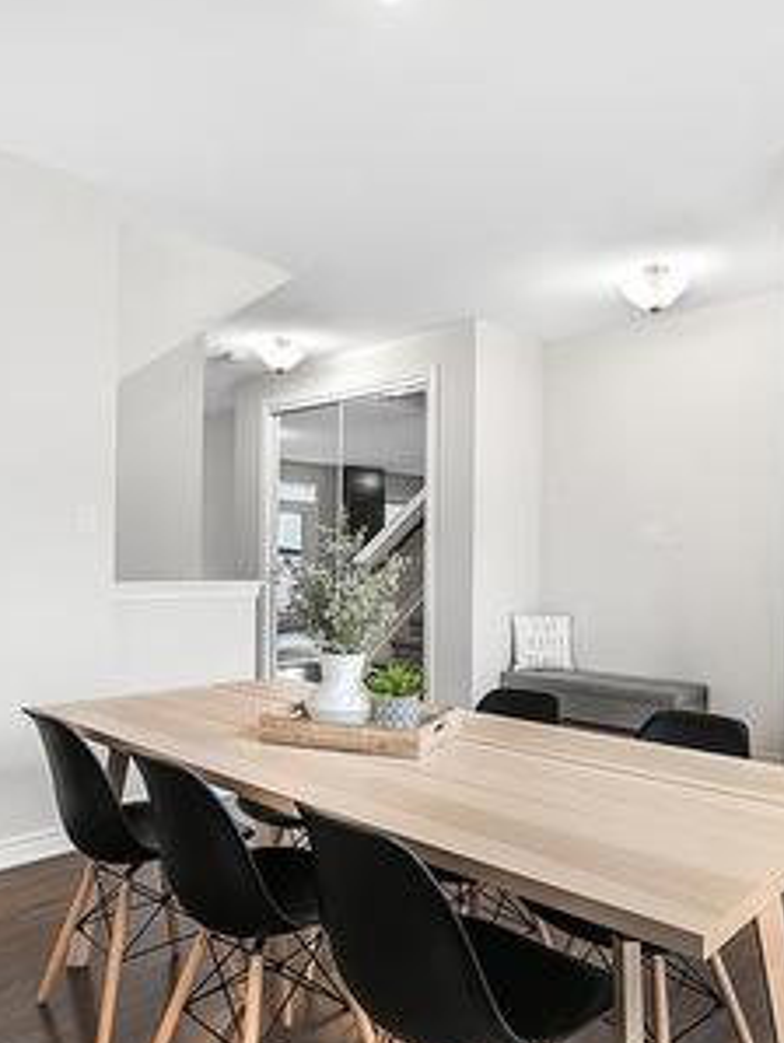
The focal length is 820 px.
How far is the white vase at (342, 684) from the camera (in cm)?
211.7
